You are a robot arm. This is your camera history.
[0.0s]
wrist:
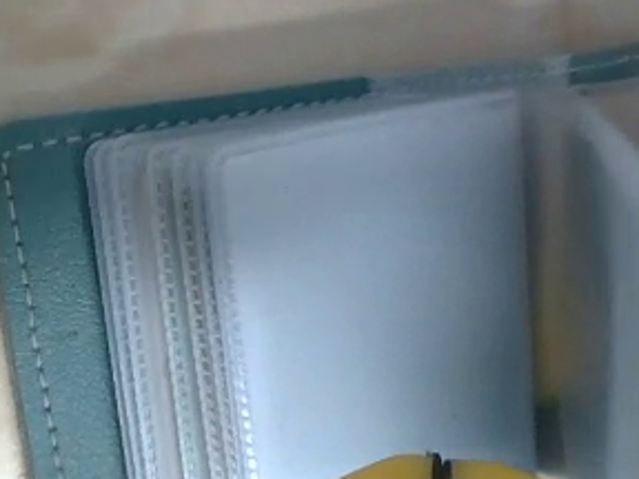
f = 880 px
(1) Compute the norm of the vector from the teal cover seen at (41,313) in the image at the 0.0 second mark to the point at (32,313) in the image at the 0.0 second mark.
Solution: 0.1 cm
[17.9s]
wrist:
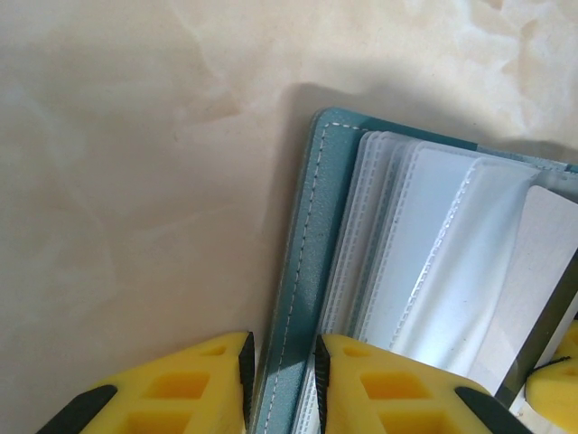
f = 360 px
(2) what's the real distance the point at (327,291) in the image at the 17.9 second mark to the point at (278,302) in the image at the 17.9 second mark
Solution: 1.3 cm
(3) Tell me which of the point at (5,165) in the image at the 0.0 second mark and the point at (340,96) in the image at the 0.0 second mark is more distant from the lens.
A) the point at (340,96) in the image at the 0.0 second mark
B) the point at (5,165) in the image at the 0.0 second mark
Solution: A)
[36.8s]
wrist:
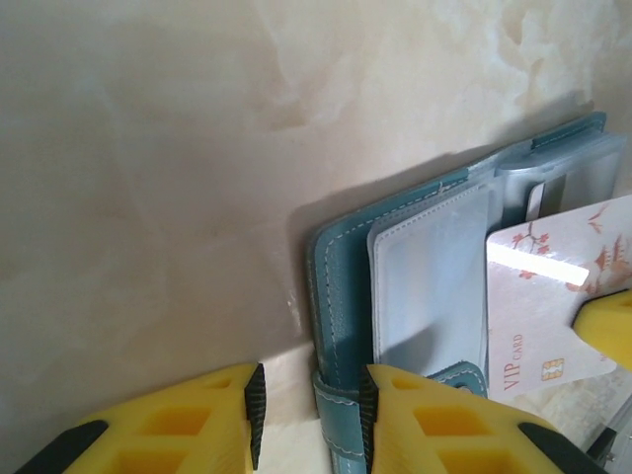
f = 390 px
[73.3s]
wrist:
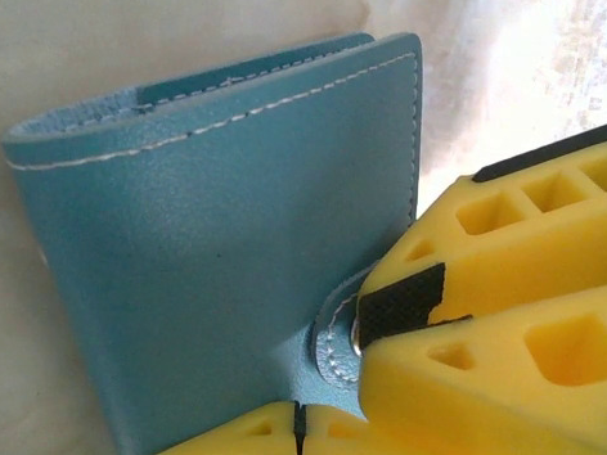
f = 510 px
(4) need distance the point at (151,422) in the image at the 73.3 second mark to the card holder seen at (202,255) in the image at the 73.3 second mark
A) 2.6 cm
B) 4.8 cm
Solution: A)
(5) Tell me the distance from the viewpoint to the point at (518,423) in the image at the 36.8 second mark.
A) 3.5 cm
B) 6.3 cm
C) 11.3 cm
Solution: B)
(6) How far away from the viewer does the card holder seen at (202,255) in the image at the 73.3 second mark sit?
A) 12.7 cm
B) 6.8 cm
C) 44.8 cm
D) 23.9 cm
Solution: B)
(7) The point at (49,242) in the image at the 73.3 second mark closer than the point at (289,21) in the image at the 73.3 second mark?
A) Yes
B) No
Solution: A)
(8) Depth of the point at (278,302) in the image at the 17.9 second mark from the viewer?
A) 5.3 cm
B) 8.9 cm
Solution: B)
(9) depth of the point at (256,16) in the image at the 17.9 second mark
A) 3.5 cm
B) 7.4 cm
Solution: B)
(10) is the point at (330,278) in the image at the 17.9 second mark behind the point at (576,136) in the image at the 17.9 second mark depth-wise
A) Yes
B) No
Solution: B)
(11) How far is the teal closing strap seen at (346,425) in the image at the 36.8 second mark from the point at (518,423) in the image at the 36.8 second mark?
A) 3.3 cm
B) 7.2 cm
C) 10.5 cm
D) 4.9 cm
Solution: D)
